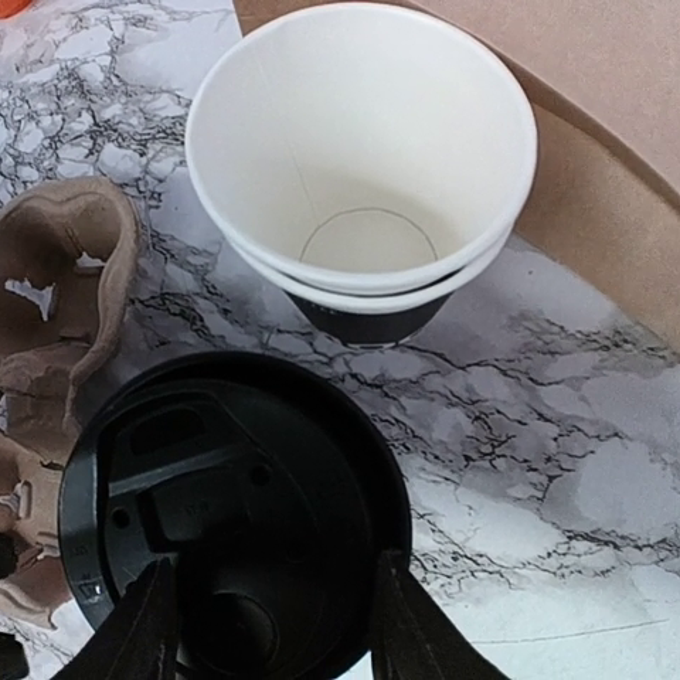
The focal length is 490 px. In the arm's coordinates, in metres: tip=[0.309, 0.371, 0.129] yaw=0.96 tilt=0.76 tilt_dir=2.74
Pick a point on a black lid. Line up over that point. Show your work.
Black lid: at (228, 463)
Going straight down, the gripper lands at: (275, 582)
Gap right in the image: about -0.008 m
Gap up in the image: about 0.026 m
Image right, in the arm's axes = (cos(yaw), sin(yaw)) = (cos(0.96), sin(0.96)) = (0.574, 0.819)
Image up, in the arm's axes = (-sin(yaw), cos(yaw)) = (-0.819, 0.574)
Move = gap right * image right + gap up * image up = -0.008 * (0.574, 0.819) + 0.026 * (-0.819, 0.574) = (-0.026, 0.008) m
Goal = tip + move = (0.309, 0.371) + (-0.026, 0.008) = (0.283, 0.379) m
Distance to move = sqrt((-0.026)^2 + 0.008^2) = 0.027 m
Lined up before the move (within 0.02 m)? 0.027 >= 0.02, so no
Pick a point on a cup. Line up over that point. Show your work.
Cup: at (360, 138)
Going straight down, the gripper lands at: (275, 582)
Gap right in the image: about 0.026 m
Gap up in the image: about 0.137 m
Image right, in the arm's axes = (cos(yaw), sin(yaw)) = (cos(0.96), sin(0.96)) = (0.574, 0.819)
Image up, in the arm's axes = (-sin(yaw), cos(yaw)) = (-0.819, 0.574)
Move = gap right * image right + gap up * image up = 0.026 * (0.574, 0.819) + 0.137 * (-0.819, 0.574) = (-0.097, 0.100) m
Goal = tip + move = (0.309, 0.371) + (-0.097, 0.100) = (0.212, 0.471) m
Distance to move = sqrt((-0.097)^2 + 0.100^2) = 0.139 m
Lined up before the move (within 0.02 m)? 0.139 >= 0.02, so no
